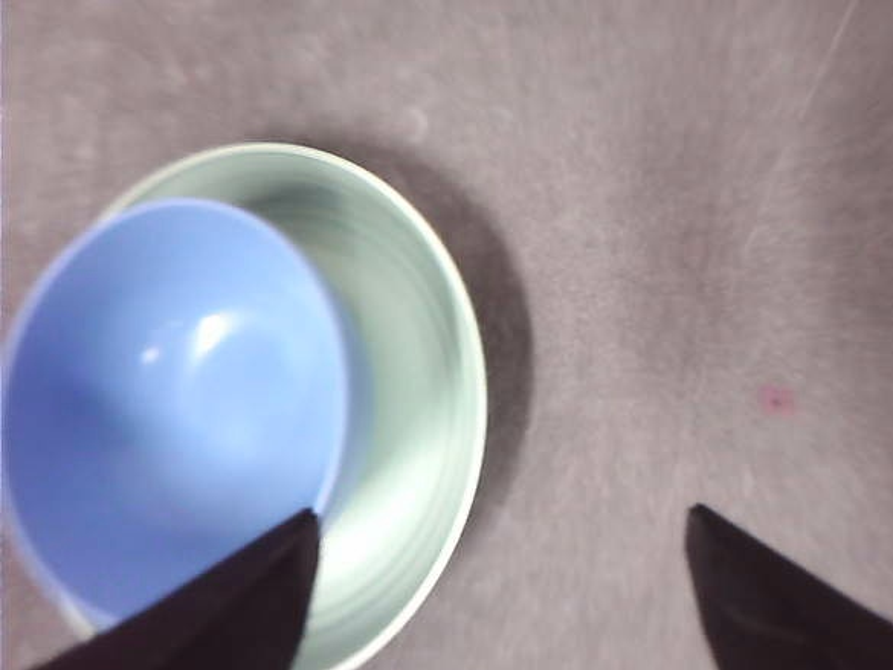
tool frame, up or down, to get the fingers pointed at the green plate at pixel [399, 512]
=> To aim directly at the green plate at pixel [399, 512], the end effector must shift, in its own frame, down.
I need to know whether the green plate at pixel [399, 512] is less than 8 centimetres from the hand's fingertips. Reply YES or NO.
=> NO
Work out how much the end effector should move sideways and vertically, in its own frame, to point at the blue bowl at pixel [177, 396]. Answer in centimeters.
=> To line the gripper up with the blue bowl at pixel [177, 396] in its own frame, it should move 13 centimetres left and 4 centimetres down.
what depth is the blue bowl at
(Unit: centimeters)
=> Measured from the camera, the blue bowl is 29 centimetres away.
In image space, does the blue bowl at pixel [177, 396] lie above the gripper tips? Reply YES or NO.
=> YES.
